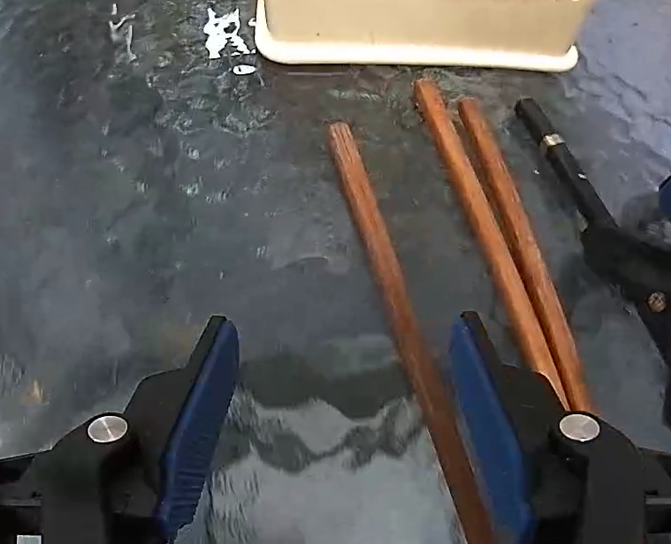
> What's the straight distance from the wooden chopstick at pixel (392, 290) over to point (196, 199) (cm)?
6.5
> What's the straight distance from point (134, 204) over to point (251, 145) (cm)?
4.3
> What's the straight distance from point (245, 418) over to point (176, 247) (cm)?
5.4
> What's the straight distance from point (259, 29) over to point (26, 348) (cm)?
14.0
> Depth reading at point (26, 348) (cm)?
13.5
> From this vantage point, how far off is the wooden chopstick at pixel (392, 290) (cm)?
15.1
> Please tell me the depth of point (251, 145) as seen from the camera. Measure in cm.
17.4
